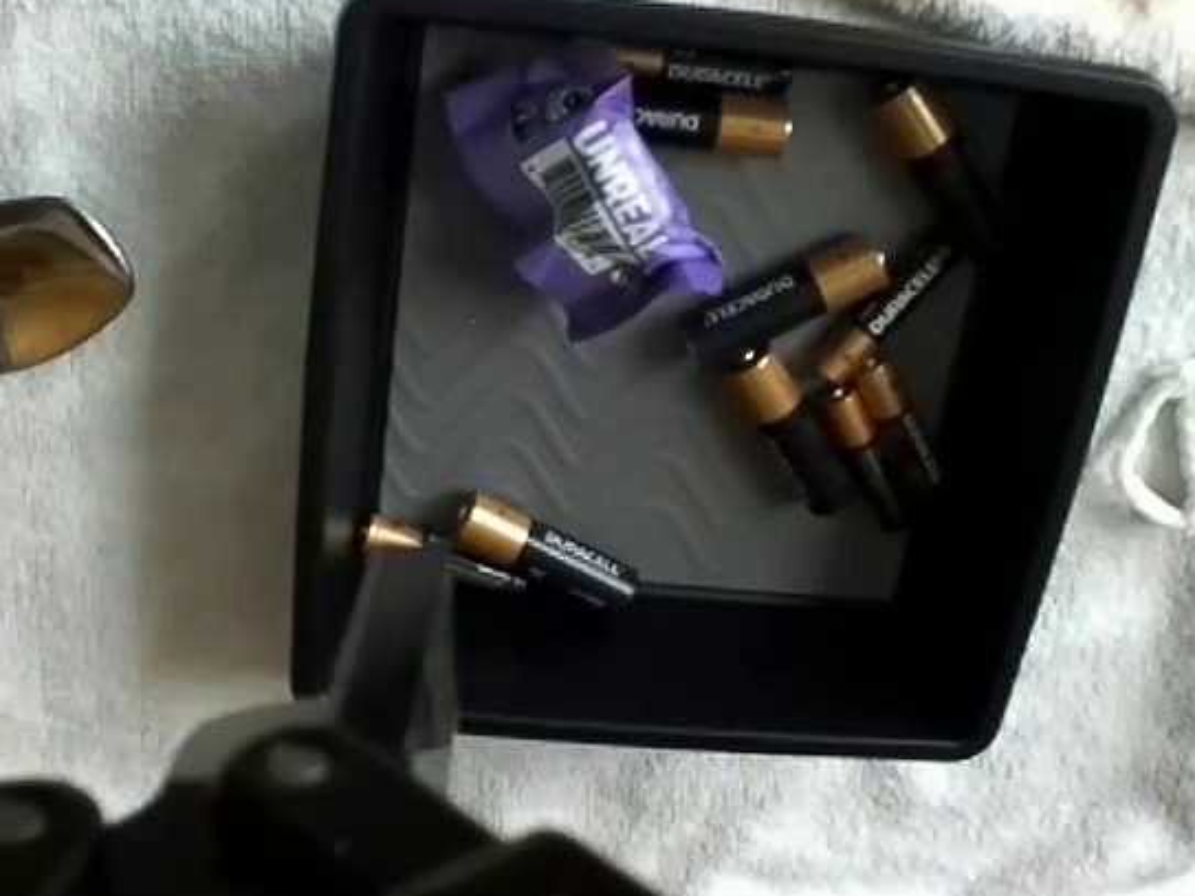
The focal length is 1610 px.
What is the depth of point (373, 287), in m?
0.360
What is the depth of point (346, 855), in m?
0.104
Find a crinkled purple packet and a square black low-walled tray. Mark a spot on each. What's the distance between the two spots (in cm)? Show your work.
Crinkled purple packet: pixel (566, 177), depth ≈ 34.0 cm
Square black low-walled tray: pixel (819, 632), depth ≈ 42.1 cm
Gap across the image ≈ 12.6 cm
Depth gap = 42.1 - 34.0 = 8.1 cm
Straight-line distance = √(gap across the image² + depth gap²) = √(12.6² + 8.1²) = 15.0 cm
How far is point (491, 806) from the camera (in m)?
0.449
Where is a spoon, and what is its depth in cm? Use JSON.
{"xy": [9, 280], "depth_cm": 36.0}
